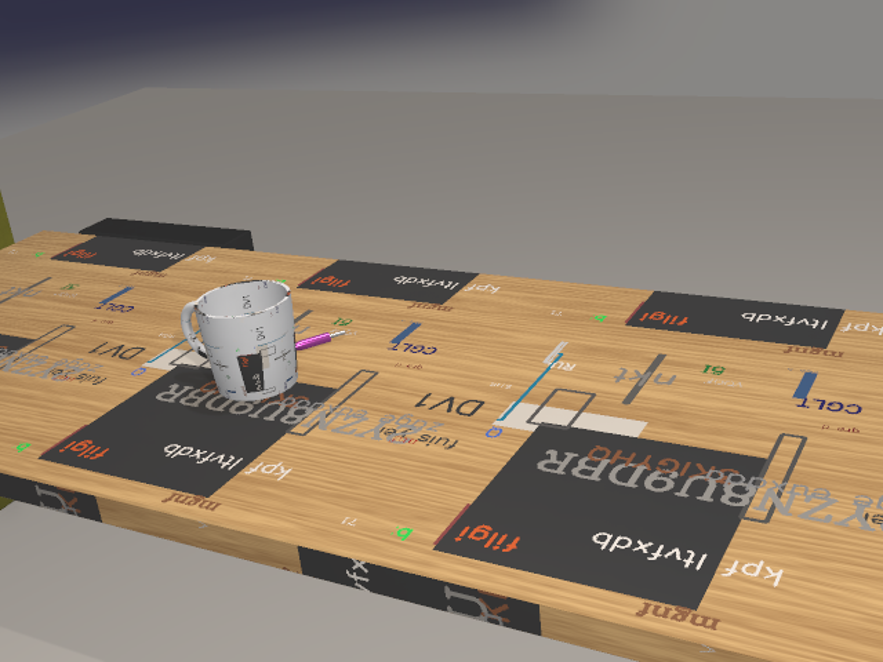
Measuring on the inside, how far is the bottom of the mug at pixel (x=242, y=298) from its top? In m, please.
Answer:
0.079 meters
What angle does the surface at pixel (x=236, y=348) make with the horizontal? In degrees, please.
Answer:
86°
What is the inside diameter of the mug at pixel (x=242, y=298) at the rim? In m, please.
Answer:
0.082 meters
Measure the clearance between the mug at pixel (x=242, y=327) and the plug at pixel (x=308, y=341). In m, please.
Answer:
0.027 meters
